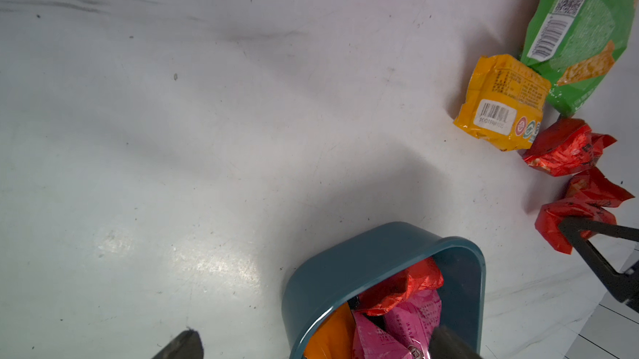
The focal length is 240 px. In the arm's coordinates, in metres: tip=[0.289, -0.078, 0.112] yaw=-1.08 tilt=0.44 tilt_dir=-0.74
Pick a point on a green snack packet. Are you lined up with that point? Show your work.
Green snack packet: at (580, 25)
Where the gripper would land: (249, 234)
Error right in the image ≈ 0.250 m
Error up in the image ≈ 0.136 m
Image right, in the arm's axes = (cos(yaw), sin(yaw)) = (cos(-1.08), sin(-1.08)) = (0.471, -0.882)
Image up, in the arm's axes = (-sin(yaw), cos(yaw)) = (0.882, 0.471)
Move = error right × image right + error up × image up = 0.250 × (0.471, -0.882) + 0.136 × (0.882, 0.471) = (0.238, -0.156) m
Target = tip + move = (0.289, -0.078) + (0.238, -0.156) = (0.527, -0.234) m
Distance to move = √(0.238² + (-0.156)²) = 0.285 m
Lined up (within 0.02 m)? 0.285 ≥ 0.02, so no
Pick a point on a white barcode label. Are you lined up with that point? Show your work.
White barcode label: at (495, 116)
Where the gripper would land: (249, 234)
Error right in the image ≈ 0.190 m
Error up in the image ≈ 0.074 m
Image right, in the arm's axes = (cos(yaw), sin(yaw)) = (cos(-1.08), sin(-1.08)) = (0.471, -0.882)
Image up, in the arm's axes = (-sin(yaw), cos(yaw)) = (0.882, 0.471)
Move = error right × image right + error up × image up = 0.190 × (0.471, -0.882) + 0.074 × (0.882, 0.471) = (0.155, -0.133) m
Target = tip + move = (0.289, -0.078) + (0.155, -0.133) = (0.444, -0.211) m
Distance to move = √(0.155² + (-0.133)²) = 0.204 m
Lined up (within 0.02 m)? 0.204 ≥ 0.02, so no
